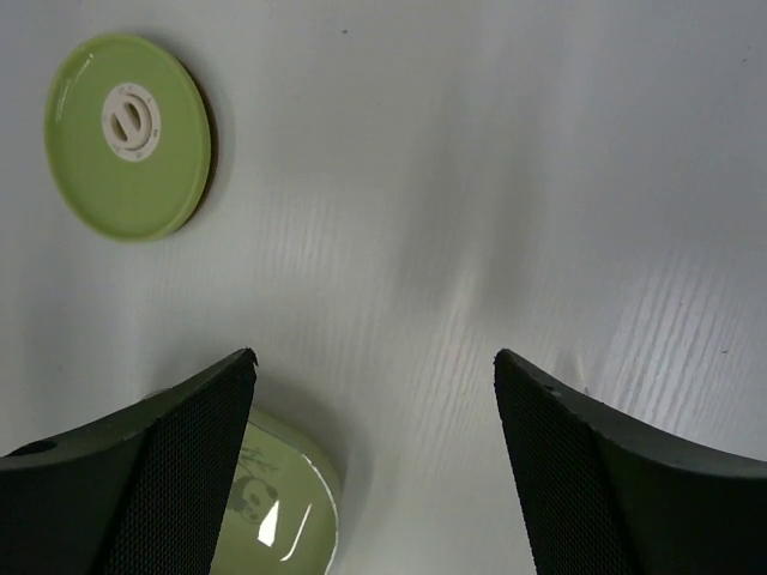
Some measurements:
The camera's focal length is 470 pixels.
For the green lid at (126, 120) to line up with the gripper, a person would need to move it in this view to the right.
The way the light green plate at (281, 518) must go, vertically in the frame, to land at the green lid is up.
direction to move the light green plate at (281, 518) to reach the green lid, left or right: left
